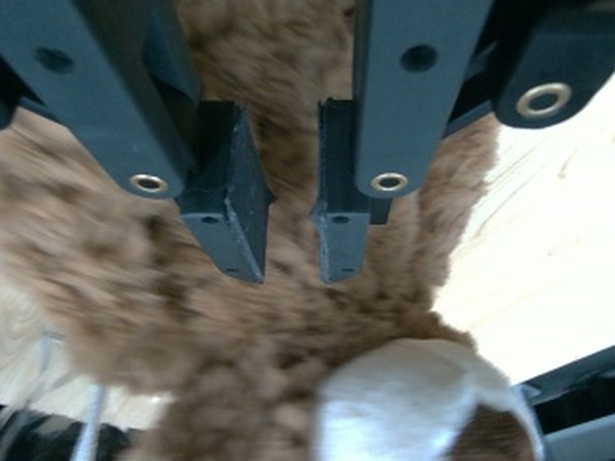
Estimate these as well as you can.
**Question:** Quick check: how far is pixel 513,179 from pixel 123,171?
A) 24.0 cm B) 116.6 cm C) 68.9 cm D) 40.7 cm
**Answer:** A

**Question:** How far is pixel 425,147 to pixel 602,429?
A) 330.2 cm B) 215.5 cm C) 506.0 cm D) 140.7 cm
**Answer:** B

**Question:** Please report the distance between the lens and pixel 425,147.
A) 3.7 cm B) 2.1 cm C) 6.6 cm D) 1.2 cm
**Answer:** C

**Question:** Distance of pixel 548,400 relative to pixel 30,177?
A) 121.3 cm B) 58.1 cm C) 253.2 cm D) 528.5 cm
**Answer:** C

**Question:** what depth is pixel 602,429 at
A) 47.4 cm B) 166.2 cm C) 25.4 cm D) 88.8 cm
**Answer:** B

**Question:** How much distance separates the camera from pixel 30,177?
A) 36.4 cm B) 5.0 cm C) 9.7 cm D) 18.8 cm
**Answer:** C

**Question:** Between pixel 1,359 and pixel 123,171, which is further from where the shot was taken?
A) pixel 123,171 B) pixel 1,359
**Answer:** B

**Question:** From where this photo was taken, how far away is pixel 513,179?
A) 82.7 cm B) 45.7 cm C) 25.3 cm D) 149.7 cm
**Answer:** C

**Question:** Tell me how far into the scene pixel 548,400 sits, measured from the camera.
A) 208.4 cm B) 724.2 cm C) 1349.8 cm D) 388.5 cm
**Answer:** A

